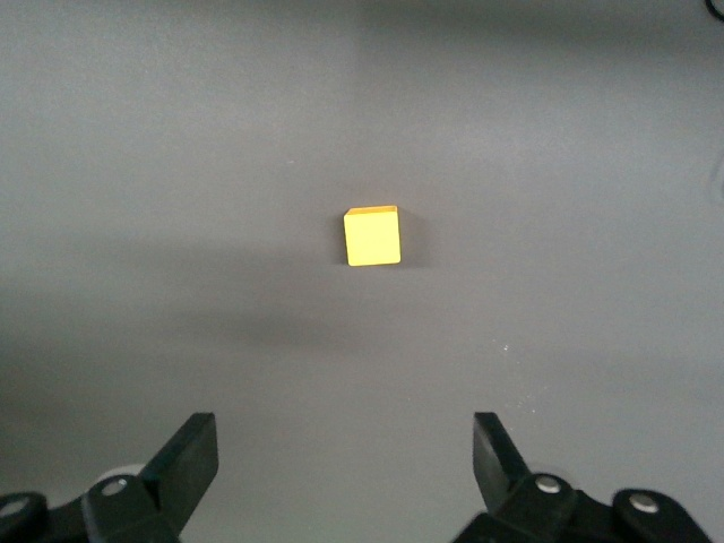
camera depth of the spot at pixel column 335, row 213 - 464 mm.
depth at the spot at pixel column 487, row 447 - 129 mm.
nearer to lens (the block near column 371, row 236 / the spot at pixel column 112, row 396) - The block near column 371, row 236.
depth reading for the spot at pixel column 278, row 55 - 428 mm.
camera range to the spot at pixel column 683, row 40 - 404 mm.
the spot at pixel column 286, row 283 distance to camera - 486 mm.
